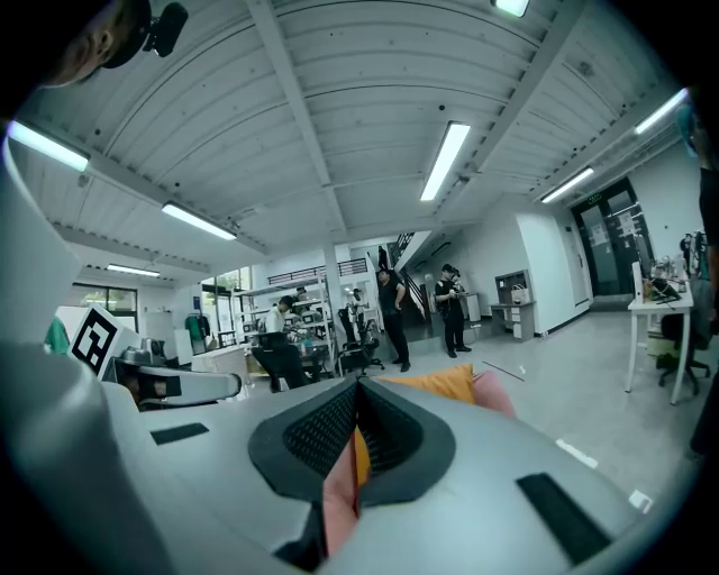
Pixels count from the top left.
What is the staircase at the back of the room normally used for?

It is used for walking up or down between floors.

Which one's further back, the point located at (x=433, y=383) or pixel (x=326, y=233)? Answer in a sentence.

Pixel (x=326, y=233) is more distant.

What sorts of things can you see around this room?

I can see people, desks, office chairs, shelves, ceiling lights, a staircase, dark doors, a black-and-white marker, and orange and pink fabric by the gripper.

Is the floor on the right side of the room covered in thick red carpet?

No, the floor there is bare, smooth and pale.

